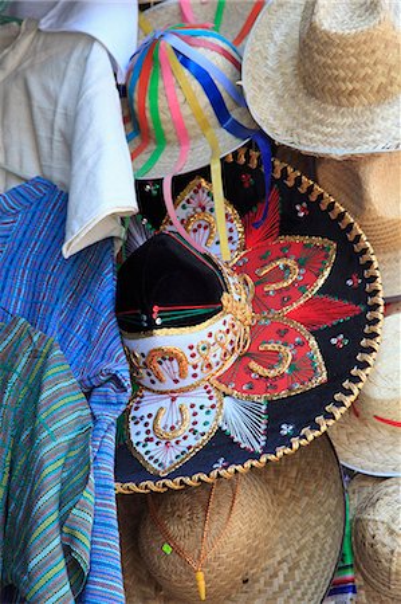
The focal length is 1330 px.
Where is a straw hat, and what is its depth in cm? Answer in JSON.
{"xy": [162, 99], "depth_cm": 170.3}
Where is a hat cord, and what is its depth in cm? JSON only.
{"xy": [205, 532], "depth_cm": 167.3}
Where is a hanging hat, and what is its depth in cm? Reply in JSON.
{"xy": [244, 340], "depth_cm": 168.3}
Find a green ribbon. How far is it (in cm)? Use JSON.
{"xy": [154, 116], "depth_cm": 171.9}
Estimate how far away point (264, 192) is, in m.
1.771
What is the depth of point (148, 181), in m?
1.773
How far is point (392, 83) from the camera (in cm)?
163.4
